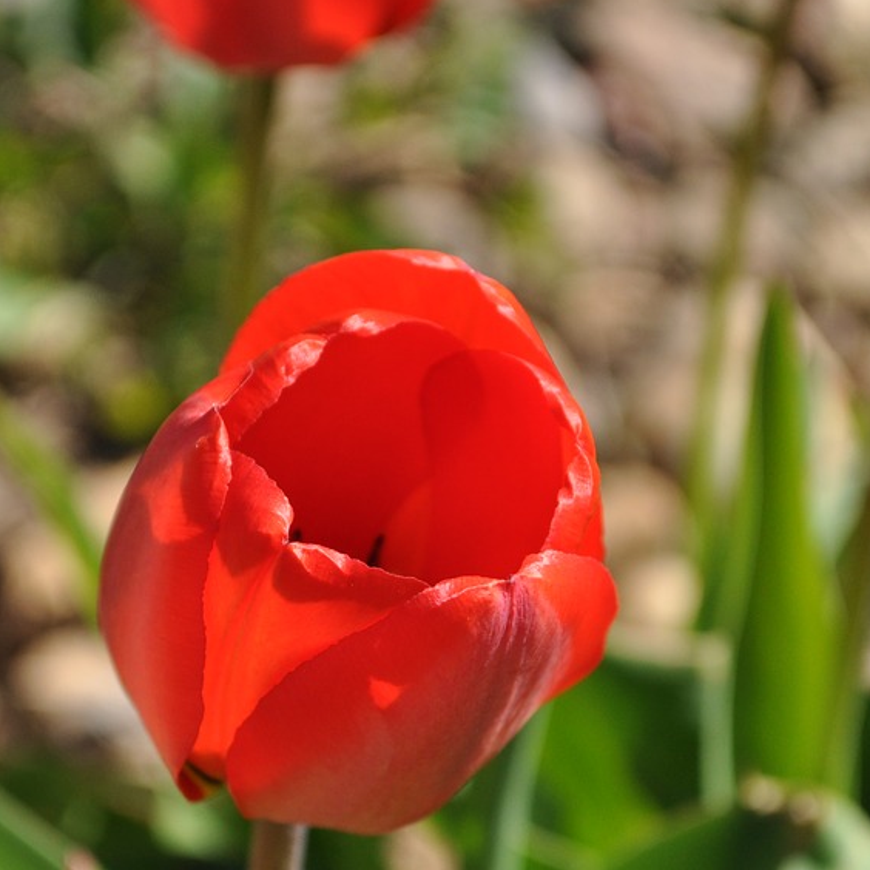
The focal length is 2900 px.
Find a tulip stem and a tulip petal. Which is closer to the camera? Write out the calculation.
Tulip stem: pixel (728, 269), depth ≈ 46.4 cm
Tulip petal: pixel (420, 698), depth ≈ 28.4 cm
Depths: 28.4 < 46.4
Closer: tulip petal
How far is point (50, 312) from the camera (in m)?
0.695
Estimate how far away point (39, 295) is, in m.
0.692
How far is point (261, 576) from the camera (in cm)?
28.3
